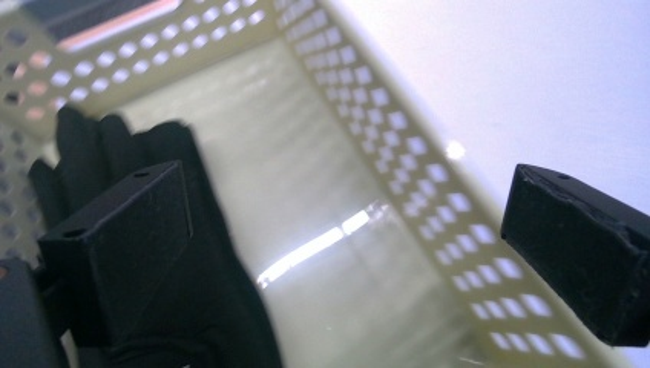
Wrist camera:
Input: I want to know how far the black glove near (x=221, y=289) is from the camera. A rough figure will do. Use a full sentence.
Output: The black glove near (x=221, y=289) is at a depth of 17 centimetres.
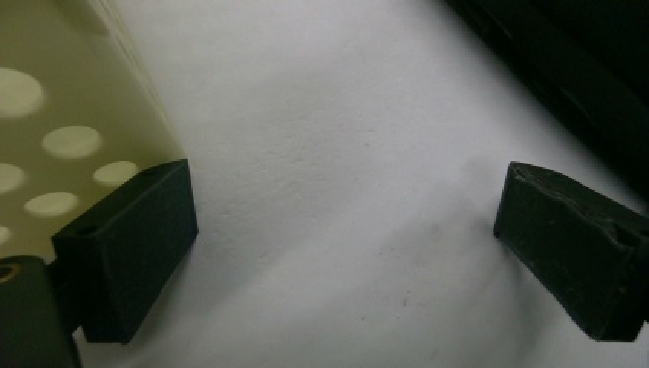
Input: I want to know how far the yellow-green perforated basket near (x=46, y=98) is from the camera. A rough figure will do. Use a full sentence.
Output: The yellow-green perforated basket near (x=46, y=98) is at a depth of 6 centimetres.
